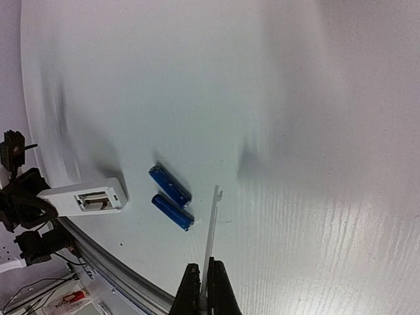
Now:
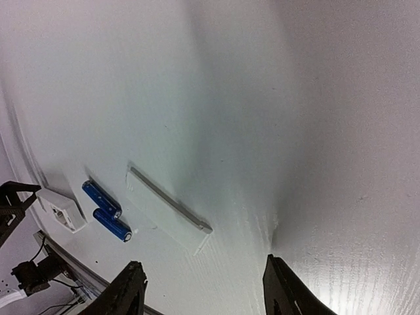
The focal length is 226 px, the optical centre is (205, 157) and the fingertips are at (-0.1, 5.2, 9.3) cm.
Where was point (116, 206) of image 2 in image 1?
[187, 195]
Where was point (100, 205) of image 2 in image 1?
[169, 192]
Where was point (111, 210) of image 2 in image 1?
[183, 199]
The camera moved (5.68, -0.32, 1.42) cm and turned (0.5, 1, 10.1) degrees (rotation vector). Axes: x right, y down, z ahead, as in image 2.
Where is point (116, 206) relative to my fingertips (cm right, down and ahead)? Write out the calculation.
Match in image 1: (187, 195)
Lens distortion: too large to triangulate
Estimated depth: about 16.3 cm
Right of the camera: about -6.9 cm
Down from the camera: about 3.8 cm
Offset = (right, down, depth) - fingertips = (-6.9, 3.8, 16.3) - (-0.1, 5.2, 9.3) = (-6.8, -1.4, 7.0) cm
Would the fingertips close on that exact spot? no
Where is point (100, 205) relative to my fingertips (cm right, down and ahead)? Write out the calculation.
Match in image 1: (169, 192)
Lens distortion: too large to triangulate
Estimated depth: about 16.4 cm
Right of the camera: about -8.3 cm
Down from the camera: about 3.7 cm
Offset = (right, down, depth) - fingertips = (-8.3, 3.7, 16.4) - (-0.1, 5.2, 9.3) = (-8.2, -1.5, 7.1) cm
Would the fingertips close on that exact spot? no
